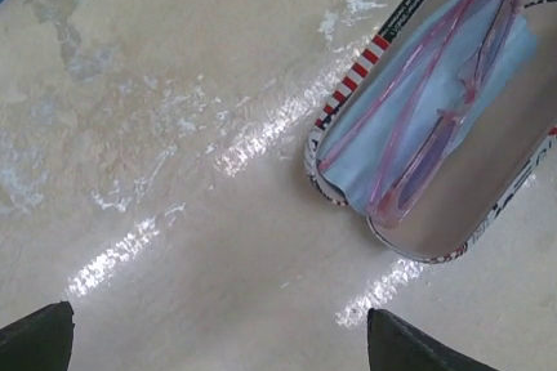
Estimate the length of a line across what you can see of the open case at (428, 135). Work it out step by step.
True size ≈ 15.4 cm
Edges: (365, 215), (535, 0)
Apparent size = sqrt((535 - 365)^2 + (215 - 0)^2) = 274 px
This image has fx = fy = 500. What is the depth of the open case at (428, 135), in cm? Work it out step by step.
Depth = focal length * true size / apparent size = 500 * 15.4 / 274 = 28.1 cm
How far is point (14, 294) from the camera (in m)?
0.28
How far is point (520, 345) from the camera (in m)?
0.29
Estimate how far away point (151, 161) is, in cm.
28.4
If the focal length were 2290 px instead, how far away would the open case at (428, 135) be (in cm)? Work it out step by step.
Depth = focal length * true size / apparent size = 2290 * 15.4 / 274 = 128.7 cm
